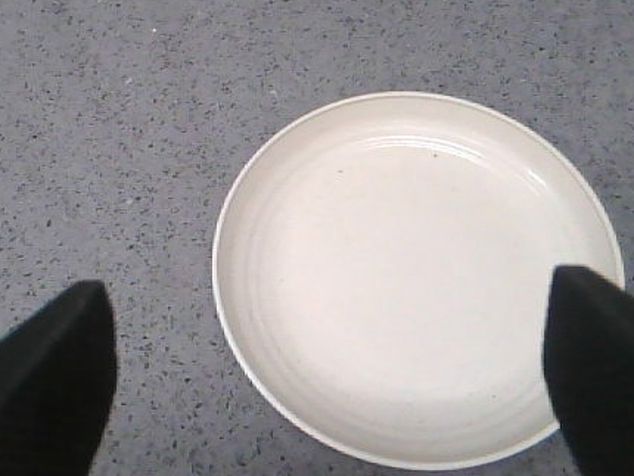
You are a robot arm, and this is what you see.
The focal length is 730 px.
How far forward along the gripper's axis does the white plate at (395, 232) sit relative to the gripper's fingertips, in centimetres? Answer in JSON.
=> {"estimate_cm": 23.6}
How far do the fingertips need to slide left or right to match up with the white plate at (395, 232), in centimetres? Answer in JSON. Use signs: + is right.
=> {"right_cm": 4.0}
